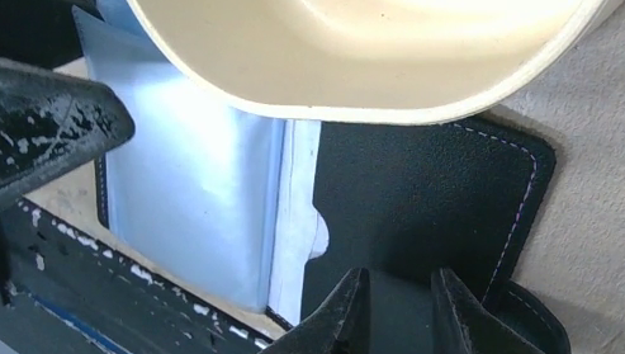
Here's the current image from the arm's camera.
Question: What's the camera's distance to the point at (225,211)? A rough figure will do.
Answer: 19 centimetres

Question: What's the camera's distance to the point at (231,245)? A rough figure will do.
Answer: 19 centimetres

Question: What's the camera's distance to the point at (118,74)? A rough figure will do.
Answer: 19 centimetres

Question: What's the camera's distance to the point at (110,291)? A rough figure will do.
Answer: 27 centimetres

